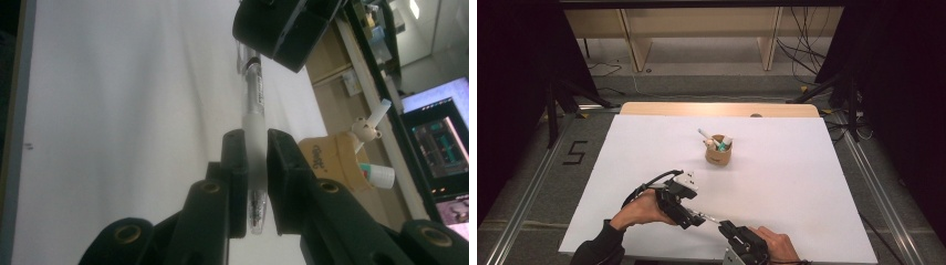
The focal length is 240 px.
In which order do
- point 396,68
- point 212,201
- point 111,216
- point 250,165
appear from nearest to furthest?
1. point 212,201
2. point 250,165
3. point 111,216
4. point 396,68

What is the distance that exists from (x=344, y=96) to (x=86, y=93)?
1.652 meters

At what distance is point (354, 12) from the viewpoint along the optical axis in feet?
4.696

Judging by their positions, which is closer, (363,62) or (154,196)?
(154,196)

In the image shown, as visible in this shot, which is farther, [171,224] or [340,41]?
[340,41]

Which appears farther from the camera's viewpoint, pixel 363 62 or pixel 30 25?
pixel 363 62

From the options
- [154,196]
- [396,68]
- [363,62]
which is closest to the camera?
[154,196]

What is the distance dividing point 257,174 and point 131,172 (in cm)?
8.2

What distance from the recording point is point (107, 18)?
0.159m

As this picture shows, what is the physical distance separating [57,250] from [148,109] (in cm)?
9.1

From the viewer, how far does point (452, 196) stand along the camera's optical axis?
1449 mm

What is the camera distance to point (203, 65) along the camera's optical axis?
231mm

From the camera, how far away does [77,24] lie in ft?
0.458

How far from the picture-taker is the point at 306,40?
0.170 meters

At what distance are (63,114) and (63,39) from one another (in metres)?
0.045

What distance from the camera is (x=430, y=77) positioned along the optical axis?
11.407 ft

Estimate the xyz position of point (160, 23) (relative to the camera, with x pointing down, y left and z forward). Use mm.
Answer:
(-91, 62, 200)

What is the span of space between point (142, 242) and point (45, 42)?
0.126 m

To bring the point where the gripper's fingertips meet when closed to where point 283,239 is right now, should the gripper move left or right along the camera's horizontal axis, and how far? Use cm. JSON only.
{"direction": "right", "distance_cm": 4.1}

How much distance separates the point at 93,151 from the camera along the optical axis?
0.122 metres

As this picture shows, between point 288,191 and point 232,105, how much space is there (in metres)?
0.182

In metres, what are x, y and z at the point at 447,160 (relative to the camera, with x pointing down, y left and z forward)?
(0.170, -1.294, 1.447)

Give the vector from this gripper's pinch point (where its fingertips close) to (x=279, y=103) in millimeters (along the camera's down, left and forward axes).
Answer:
(-50, -58, 242)

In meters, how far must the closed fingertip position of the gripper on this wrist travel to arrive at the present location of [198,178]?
0.075

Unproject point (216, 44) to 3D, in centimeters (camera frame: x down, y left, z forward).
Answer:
(-9.7, 1.9, 26.3)

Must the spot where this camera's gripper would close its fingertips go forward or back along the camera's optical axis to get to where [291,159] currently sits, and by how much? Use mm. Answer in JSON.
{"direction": "back", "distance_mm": 36}

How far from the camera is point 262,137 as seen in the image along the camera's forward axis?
0.092 meters
